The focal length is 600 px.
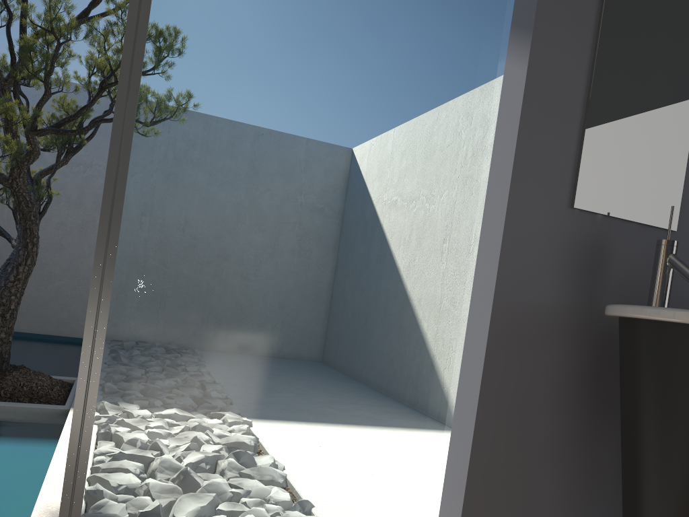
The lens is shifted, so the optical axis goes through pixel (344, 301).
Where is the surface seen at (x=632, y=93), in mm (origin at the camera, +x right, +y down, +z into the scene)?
(742, -536, 1535)

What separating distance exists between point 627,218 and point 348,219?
2.43 feet

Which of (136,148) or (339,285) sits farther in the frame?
(339,285)

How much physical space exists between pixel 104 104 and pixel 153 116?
604cm

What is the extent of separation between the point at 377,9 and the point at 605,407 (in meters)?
1.17

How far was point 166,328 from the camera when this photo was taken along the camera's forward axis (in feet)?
4.25

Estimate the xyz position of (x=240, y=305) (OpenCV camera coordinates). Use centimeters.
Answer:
(-24, 1, 135)

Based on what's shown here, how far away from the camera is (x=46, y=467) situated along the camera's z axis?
2.68 m

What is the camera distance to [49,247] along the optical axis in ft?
21.2

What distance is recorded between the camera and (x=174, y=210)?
1.29 m

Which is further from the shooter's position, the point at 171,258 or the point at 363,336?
the point at 363,336

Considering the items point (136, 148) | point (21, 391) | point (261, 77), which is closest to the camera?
point (136, 148)

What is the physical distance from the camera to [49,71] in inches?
116

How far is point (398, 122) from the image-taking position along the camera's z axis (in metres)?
1.45

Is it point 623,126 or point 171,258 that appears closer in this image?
point 171,258

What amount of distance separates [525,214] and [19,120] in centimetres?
278

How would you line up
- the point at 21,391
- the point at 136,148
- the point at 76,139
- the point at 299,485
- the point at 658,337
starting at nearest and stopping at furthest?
the point at 658,337, the point at 136,148, the point at 299,485, the point at 21,391, the point at 76,139

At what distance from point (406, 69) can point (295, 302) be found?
631 millimetres

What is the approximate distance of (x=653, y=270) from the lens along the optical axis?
1477 millimetres

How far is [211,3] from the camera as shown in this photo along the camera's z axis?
4.21 feet

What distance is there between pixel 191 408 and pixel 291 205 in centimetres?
51

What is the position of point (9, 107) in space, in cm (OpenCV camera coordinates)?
(-166, -97, 296)

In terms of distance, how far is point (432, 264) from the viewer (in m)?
1.51
